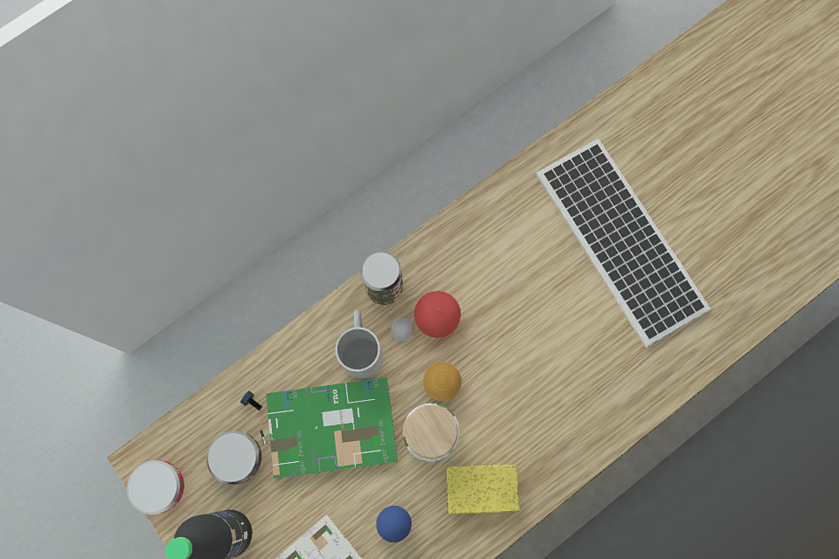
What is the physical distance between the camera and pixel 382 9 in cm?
152.2

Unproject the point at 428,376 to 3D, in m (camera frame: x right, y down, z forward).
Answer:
(0.015, 0.157, 1.388)

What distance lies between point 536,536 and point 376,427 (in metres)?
0.837

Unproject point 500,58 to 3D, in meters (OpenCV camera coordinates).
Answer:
(0.203, -0.554, 2.139)

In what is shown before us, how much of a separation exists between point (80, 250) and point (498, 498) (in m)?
0.856

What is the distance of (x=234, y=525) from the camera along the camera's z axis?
50.24 inches

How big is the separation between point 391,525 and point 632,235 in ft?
2.082

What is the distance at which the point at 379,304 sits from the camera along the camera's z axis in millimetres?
1461

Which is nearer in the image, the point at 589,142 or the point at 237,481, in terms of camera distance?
the point at 237,481

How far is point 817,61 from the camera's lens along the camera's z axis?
1564mm

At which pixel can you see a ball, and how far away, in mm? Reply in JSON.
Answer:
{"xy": [402, 329], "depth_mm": 1416}

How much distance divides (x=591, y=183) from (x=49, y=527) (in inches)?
60.29

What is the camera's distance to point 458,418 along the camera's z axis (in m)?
1.422

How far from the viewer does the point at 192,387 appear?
7.013ft

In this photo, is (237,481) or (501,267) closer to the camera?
(237,481)

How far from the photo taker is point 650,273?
1.462 meters

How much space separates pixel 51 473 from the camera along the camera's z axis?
209.1cm

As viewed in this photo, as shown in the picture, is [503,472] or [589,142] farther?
[589,142]
